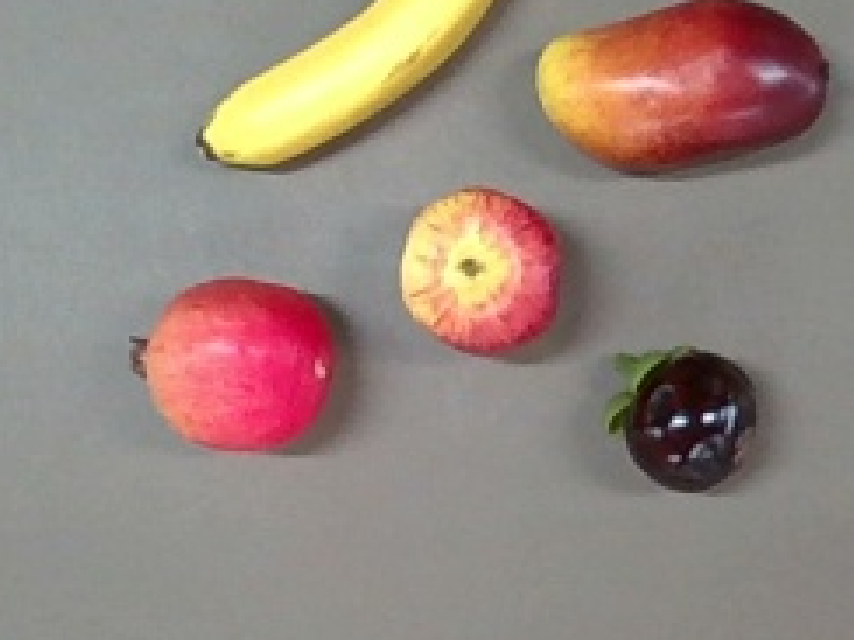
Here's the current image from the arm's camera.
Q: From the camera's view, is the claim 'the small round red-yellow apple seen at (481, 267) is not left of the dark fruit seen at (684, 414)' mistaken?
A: yes
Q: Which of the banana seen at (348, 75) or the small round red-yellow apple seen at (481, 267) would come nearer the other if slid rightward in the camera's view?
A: the banana
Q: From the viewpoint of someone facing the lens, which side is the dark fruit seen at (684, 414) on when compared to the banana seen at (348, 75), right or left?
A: left
